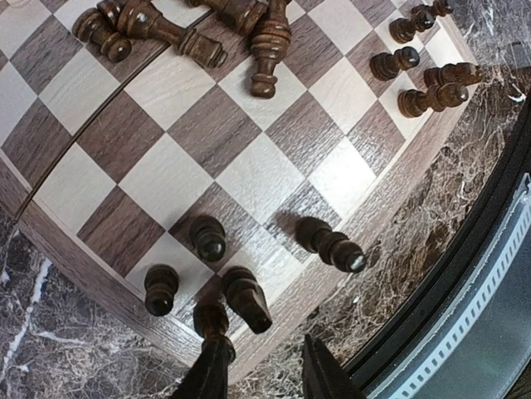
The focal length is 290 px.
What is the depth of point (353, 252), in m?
0.099
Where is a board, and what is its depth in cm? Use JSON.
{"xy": [133, 147], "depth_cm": 11.1}
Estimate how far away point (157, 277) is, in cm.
11.0
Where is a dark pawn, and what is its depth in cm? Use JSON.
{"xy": [340, 253], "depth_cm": 10.2}
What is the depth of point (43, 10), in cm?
8.9
